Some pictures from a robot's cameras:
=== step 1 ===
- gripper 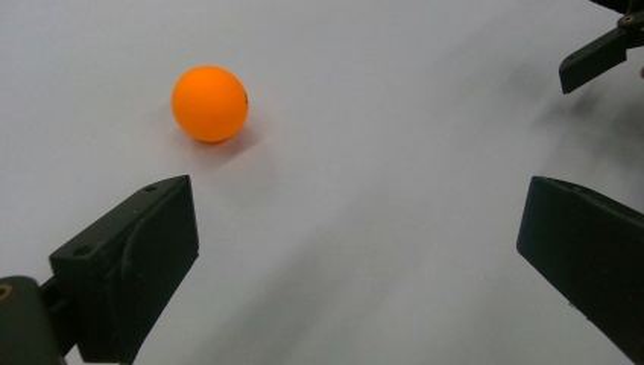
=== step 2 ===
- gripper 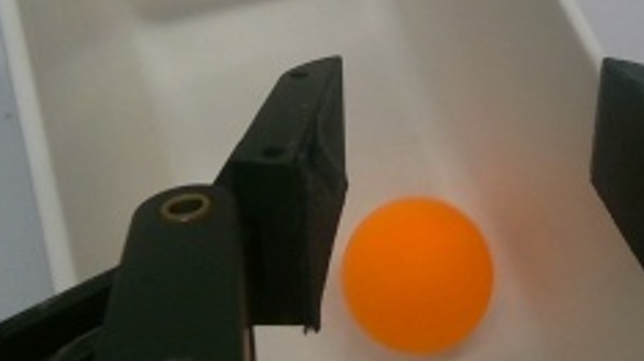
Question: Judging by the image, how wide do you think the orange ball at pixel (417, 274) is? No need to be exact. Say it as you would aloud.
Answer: Four centimetres

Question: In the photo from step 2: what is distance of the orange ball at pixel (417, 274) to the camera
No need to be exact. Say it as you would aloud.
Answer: Seventeen centimetres

